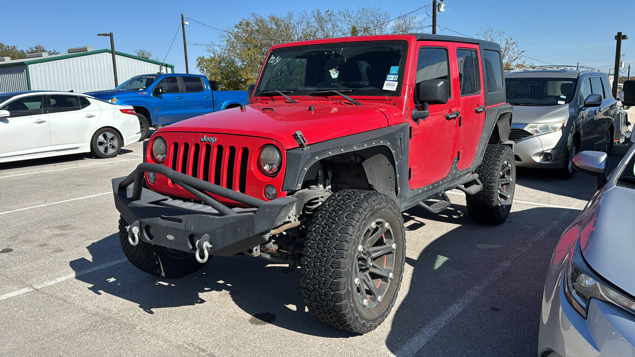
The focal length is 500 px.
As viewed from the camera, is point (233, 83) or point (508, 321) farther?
point (233, 83)

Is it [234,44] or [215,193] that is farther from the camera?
[234,44]

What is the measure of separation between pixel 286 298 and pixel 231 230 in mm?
1281

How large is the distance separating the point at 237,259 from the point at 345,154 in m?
1.91

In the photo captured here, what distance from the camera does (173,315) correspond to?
3.71 m

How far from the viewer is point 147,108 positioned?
14391mm

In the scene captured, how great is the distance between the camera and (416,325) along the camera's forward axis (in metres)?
3.49

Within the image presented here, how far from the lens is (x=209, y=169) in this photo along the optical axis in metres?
3.29

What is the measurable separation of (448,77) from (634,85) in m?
2.55

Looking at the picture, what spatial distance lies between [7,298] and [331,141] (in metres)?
2.97

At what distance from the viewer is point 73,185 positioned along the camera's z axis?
27.6 feet

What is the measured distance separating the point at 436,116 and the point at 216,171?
83.9 inches

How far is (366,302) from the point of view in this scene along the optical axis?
10.9 ft

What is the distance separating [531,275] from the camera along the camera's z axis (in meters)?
4.36

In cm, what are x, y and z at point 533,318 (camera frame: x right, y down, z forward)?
(156, 101, 357)

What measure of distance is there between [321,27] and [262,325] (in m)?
32.1

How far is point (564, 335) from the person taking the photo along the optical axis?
7.24 feet

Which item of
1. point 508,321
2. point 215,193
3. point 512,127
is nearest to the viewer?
point 215,193

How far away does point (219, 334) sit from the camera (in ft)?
11.2

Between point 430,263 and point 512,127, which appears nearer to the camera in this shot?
point 430,263

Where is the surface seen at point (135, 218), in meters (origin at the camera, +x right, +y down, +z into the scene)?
(-1.21, 0.27, 3.30)

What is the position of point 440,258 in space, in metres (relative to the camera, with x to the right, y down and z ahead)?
(1.19, 0.78, 4.78)

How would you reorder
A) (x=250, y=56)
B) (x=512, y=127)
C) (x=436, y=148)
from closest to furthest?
(x=436, y=148)
(x=512, y=127)
(x=250, y=56)
